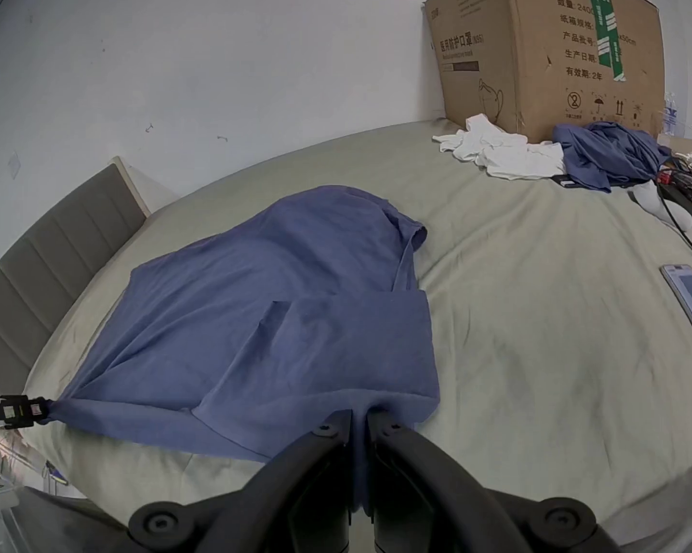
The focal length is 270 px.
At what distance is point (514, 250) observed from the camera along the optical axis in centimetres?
28.1

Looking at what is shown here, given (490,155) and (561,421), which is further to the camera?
(490,155)

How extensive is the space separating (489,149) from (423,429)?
518 millimetres

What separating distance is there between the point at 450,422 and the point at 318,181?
584mm

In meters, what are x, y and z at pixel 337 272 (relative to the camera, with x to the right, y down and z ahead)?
(-0.009, -0.005, 0.296)

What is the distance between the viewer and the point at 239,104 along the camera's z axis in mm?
935

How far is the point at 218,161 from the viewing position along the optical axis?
1088 millimetres

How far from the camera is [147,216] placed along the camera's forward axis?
1191mm

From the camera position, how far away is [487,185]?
0.413 metres

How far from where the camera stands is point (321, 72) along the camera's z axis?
2.840ft

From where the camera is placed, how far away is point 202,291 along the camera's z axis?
335 millimetres

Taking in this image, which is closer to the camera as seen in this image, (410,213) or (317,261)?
(317,261)

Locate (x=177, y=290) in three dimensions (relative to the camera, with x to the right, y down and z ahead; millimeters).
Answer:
(-253, 17, 361)

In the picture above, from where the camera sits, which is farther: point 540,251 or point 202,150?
point 202,150

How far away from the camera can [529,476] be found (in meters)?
0.118

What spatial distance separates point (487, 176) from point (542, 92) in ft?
0.825

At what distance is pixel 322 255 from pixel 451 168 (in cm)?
36.3

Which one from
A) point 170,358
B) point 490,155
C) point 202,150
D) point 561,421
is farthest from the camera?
point 202,150

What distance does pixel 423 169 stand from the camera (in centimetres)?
52.7

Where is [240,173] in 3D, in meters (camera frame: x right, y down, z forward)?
(-0.432, -0.421, 1.026)

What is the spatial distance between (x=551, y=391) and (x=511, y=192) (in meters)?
0.336

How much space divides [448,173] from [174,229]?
30.46 inches

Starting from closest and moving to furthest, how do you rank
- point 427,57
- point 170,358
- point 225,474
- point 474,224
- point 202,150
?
point 225,474, point 170,358, point 474,224, point 427,57, point 202,150
